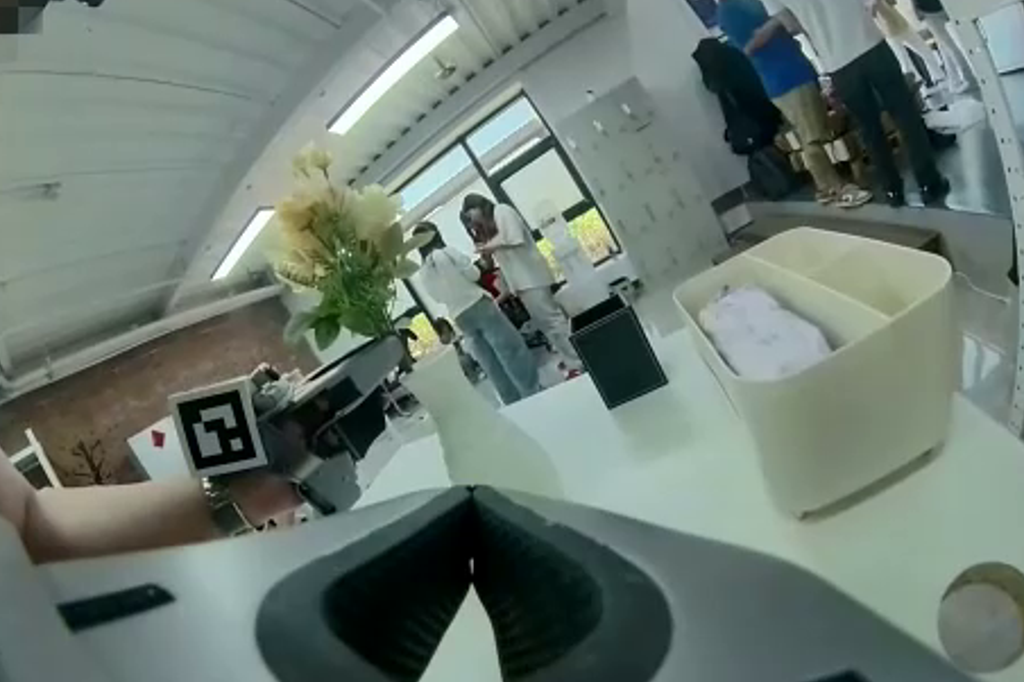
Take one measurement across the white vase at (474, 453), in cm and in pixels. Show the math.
Physical span ≈ 7.6 cm
Edge pixels: (451, 475), (511, 419)
Span in pixels = √((511 − 451)² + (475 − 419)²) = 82 px
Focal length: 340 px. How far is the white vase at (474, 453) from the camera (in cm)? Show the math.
Distance = focal length × physical span / span in pixels = 340 × 7.6 / 82 = 31.5 cm
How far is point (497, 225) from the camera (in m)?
2.36
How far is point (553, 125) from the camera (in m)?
3.10
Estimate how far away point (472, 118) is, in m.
3.47
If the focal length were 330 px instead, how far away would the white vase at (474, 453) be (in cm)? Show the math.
Distance = focal length × physical span / span in pixels = 330 × 7.6 / 82 = 30.6 cm
